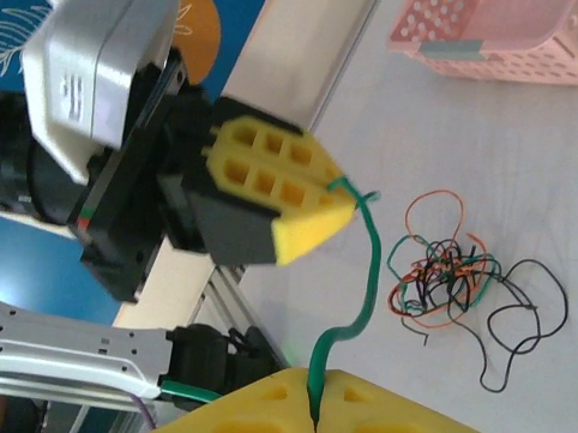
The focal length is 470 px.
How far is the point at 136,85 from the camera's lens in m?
0.161

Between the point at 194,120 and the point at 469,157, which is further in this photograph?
the point at 469,157

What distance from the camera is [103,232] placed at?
0.165 metres

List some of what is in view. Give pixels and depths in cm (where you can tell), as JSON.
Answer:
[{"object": "knot", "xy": [458, 272], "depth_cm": 38.2}, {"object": "green cable", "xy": [373, 272]}]

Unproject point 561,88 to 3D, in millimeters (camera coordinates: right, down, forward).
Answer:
(231, -109, 387)

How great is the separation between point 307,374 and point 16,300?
73.5 centimetres

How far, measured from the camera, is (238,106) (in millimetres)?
202

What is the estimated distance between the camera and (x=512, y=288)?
362mm

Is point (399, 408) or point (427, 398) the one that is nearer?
point (399, 408)

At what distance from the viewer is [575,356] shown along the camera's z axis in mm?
305

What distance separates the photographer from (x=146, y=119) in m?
0.191

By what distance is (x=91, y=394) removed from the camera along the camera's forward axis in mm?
498

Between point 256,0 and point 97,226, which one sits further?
point 256,0

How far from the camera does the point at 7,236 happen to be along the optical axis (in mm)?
670

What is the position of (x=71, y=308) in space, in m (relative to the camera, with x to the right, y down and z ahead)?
(-0.333, 0.142, 0.732)

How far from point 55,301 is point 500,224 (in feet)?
2.085

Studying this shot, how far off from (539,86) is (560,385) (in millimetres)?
254

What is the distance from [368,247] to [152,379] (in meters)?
0.264
